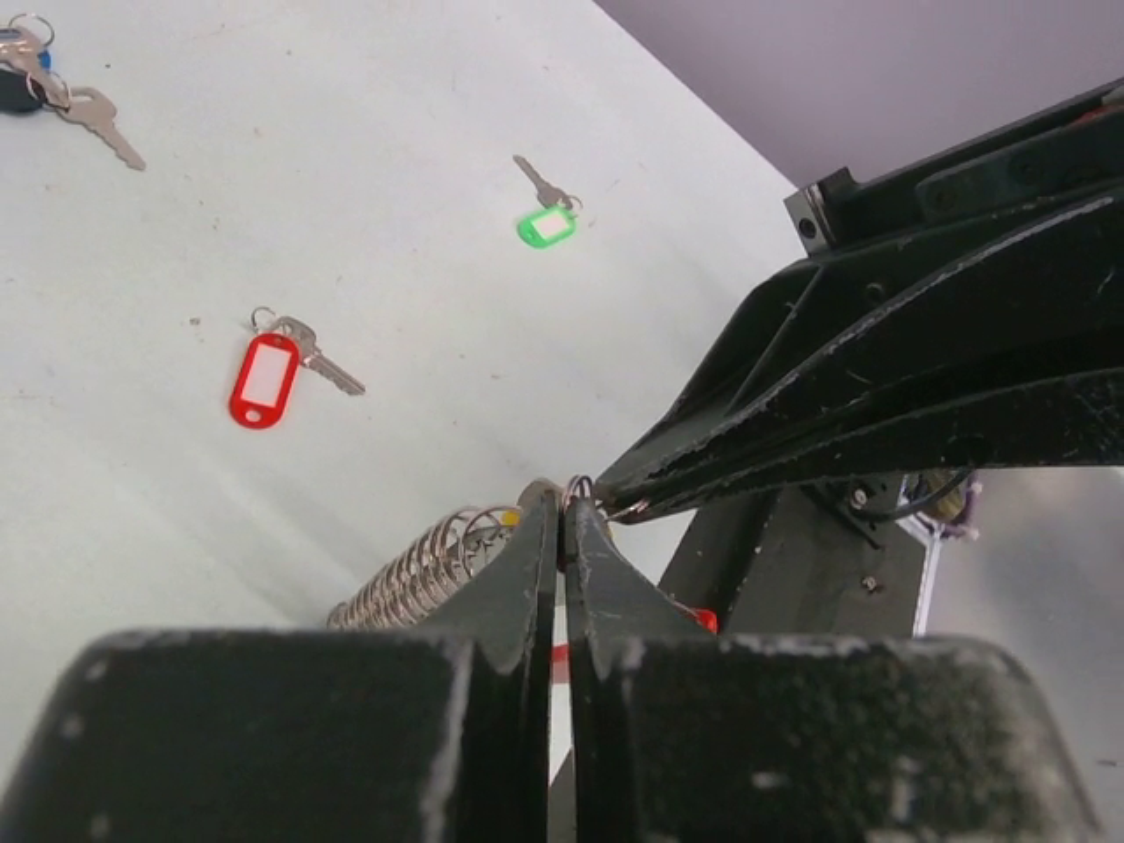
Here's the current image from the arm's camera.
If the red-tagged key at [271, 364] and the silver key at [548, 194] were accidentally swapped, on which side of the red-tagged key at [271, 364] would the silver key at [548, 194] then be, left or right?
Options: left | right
left
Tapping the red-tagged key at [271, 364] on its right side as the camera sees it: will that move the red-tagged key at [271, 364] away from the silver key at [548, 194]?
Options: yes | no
yes
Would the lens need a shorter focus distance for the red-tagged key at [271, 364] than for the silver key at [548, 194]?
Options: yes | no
yes
